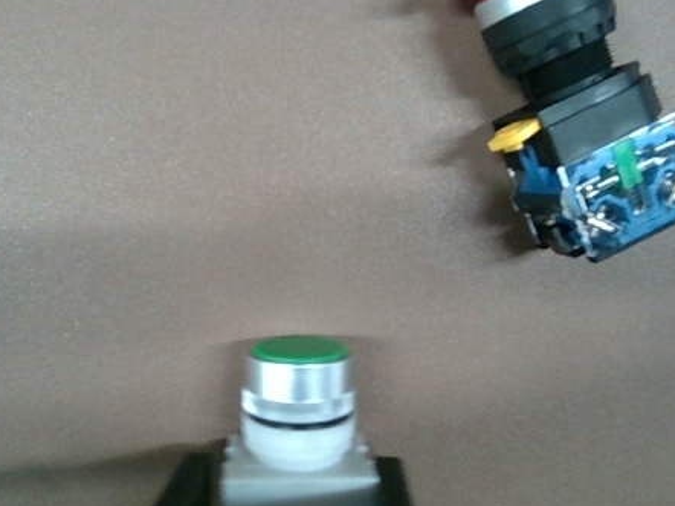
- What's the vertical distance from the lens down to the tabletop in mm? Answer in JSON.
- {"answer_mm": 157}
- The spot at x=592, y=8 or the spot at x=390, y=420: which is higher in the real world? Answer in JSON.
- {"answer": "spot at x=592, y=8"}
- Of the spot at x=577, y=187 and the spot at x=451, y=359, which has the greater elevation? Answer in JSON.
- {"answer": "spot at x=577, y=187"}
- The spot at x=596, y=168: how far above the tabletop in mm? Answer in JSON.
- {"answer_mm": 28}
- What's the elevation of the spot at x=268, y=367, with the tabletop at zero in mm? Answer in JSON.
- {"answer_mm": 25}
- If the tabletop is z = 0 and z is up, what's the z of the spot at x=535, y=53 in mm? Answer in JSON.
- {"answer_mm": 27}
